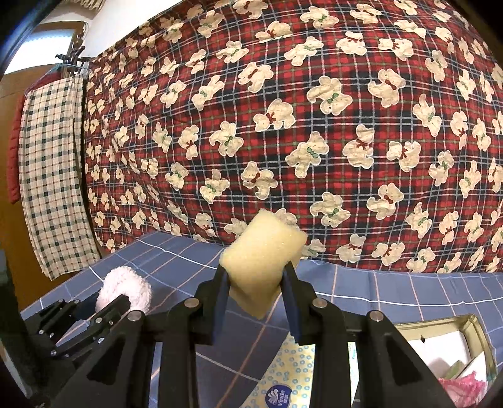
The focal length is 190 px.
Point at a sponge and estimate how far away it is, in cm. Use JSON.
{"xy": [254, 262], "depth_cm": 11.1}
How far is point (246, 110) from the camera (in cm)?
31.7
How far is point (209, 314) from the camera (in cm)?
7.2
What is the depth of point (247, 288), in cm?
11.0
